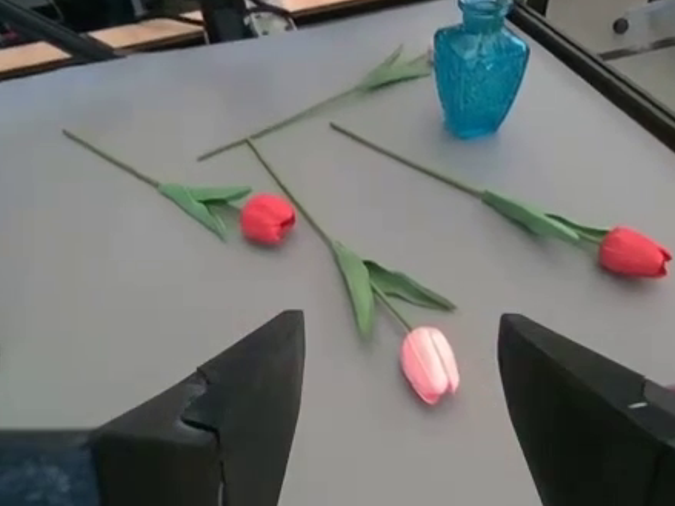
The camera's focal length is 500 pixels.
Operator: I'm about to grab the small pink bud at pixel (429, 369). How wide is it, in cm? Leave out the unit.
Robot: 3.1
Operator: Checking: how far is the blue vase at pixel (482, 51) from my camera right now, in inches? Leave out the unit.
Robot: 16.5
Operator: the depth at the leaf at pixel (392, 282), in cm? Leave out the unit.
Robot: 36.9
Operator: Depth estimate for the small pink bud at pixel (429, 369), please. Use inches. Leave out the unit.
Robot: 11.9
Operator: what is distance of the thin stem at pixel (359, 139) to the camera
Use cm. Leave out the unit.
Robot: 50.0
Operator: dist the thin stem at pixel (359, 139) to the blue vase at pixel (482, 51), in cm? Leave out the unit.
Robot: 14.4
